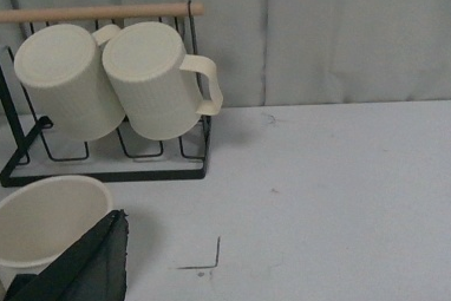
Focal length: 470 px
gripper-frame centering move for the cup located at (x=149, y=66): 10.9 cm left, 10.9 cm down.
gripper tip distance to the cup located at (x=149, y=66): 34.2 cm.
